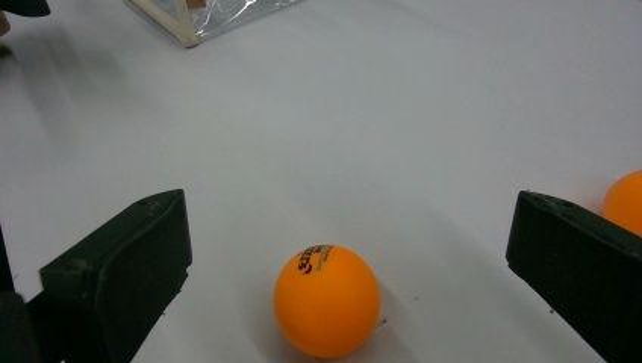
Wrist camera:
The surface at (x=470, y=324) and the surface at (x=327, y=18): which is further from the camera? The surface at (x=327, y=18)
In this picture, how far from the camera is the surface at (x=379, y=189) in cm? 17.9cm
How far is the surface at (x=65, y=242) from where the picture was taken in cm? 16.2cm
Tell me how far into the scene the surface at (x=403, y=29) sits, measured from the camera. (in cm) 27.8cm
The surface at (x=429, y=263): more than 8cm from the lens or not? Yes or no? Yes
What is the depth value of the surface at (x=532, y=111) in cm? 21.3cm
